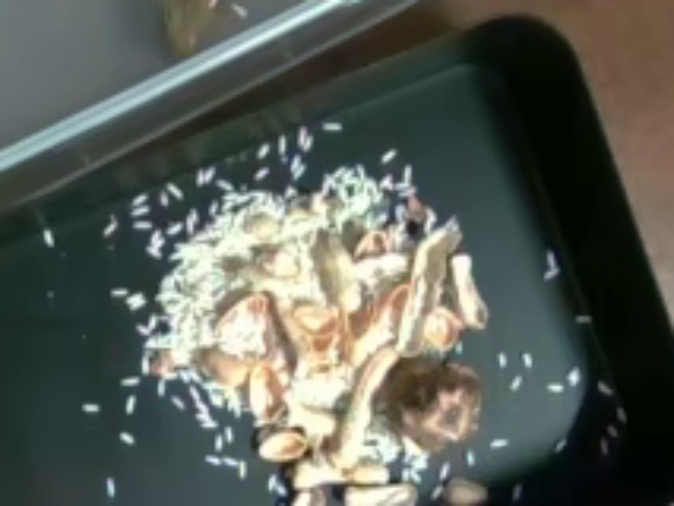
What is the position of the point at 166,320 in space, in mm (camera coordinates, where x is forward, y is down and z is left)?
(384, 26, 65)

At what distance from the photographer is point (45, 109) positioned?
37.4 cm

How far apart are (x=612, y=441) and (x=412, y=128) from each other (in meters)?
0.146

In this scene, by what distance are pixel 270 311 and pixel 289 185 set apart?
49 mm

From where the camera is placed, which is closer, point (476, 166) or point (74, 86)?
point (74, 86)

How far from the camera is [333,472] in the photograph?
0.396m

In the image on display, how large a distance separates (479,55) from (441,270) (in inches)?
3.24

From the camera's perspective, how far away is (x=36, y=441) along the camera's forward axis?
374mm

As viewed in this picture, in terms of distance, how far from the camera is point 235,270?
38.9 cm

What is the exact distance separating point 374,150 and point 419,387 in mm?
91

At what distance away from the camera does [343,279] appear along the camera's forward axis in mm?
395

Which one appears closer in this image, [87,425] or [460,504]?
[87,425]

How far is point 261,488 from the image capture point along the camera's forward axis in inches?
15.48

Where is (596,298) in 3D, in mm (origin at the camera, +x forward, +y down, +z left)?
(416, 18, -97)

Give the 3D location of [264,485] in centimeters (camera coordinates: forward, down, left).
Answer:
(39.3, 9.0, 2.9)

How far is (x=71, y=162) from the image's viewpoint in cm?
37.5

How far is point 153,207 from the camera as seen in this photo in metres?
0.385

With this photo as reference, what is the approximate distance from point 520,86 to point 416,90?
39mm

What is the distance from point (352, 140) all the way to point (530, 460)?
0.143 m

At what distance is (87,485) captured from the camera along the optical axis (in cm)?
37.8
